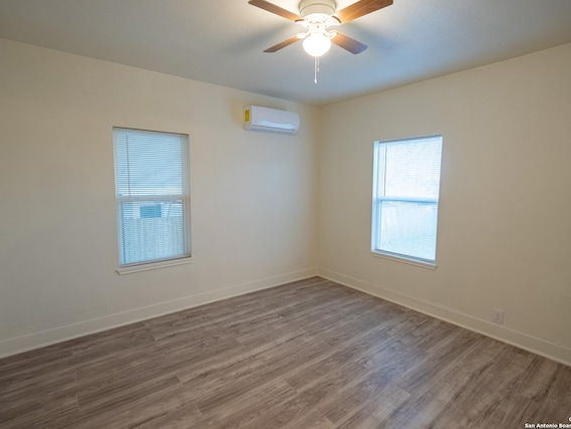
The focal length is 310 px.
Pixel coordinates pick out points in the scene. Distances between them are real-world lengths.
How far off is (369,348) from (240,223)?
6.84 ft

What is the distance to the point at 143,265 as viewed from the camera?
3.23 m

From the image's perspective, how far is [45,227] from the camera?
2.68 metres

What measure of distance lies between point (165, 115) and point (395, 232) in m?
2.98

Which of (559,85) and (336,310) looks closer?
(559,85)

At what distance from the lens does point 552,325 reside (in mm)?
2548

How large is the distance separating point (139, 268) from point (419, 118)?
3.42 metres

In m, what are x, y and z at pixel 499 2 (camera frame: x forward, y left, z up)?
(1.83, -1.30, 1.28)

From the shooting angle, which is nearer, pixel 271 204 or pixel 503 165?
pixel 503 165

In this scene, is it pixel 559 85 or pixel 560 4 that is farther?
pixel 559 85

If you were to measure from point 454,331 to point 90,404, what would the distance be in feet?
10.2

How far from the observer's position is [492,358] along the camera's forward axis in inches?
99.6

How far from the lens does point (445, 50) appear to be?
2515 millimetres

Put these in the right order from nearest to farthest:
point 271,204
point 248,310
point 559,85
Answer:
1. point 559,85
2. point 248,310
3. point 271,204

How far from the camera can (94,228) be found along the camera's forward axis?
2915 millimetres

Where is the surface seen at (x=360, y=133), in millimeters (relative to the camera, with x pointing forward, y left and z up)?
(3997, -992, 1068)

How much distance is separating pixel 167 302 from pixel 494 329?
335 centimetres

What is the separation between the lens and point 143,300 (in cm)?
326

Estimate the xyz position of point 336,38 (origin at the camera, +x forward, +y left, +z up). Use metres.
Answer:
(1.95, -0.33, 1.12)

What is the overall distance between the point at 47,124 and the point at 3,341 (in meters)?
1.85

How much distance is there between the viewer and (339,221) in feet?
14.5

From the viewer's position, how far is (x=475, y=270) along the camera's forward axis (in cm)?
301

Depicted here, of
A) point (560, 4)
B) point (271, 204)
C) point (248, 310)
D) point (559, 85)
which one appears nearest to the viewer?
point (560, 4)
